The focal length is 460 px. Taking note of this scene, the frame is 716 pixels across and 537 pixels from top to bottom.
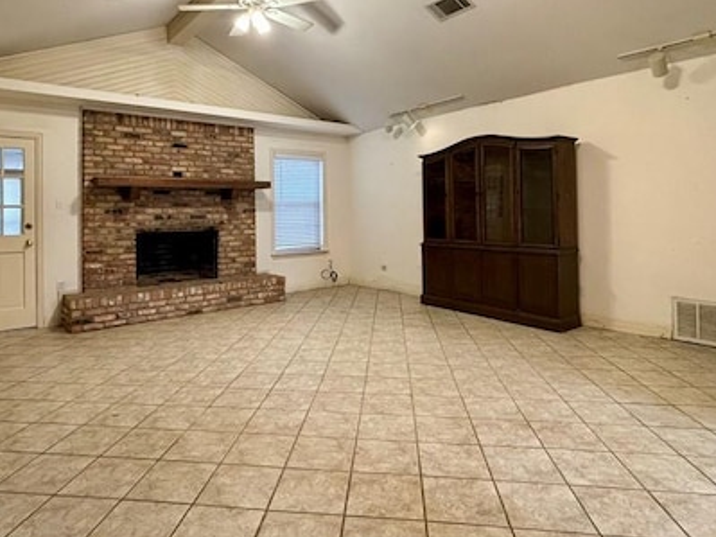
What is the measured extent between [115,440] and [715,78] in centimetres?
519

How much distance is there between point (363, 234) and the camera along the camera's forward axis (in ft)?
24.1

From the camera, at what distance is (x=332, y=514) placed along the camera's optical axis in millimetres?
1978

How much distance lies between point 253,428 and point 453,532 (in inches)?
48.5

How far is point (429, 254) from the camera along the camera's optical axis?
5.97 metres

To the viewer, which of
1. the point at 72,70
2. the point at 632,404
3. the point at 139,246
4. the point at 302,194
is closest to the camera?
the point at 632,404

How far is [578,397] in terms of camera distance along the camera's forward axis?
3137 millimetres

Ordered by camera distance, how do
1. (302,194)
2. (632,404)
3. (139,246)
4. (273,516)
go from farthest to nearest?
(302,194) → (139,246) → (632,404) → (273,516)

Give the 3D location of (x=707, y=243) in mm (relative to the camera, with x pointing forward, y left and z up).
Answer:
(4122, -2984, 258)

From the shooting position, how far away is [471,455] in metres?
2.45

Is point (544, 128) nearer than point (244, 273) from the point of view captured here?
Yes

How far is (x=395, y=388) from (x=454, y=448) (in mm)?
806

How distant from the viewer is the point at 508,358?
3.93 meters

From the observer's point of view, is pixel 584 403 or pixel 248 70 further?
pixel 248 70

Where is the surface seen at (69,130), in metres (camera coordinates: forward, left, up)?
(4.78, 3.27, 1.57)

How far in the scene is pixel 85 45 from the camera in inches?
184

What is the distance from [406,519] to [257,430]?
103 cm

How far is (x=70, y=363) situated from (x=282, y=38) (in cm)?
397

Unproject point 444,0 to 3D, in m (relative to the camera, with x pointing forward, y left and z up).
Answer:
(3.88, -0.77, 2.43)

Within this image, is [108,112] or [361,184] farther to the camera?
[361,184]

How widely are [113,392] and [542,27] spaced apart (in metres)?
4.55

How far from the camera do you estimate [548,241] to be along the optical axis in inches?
188

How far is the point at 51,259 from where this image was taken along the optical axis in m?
4.82
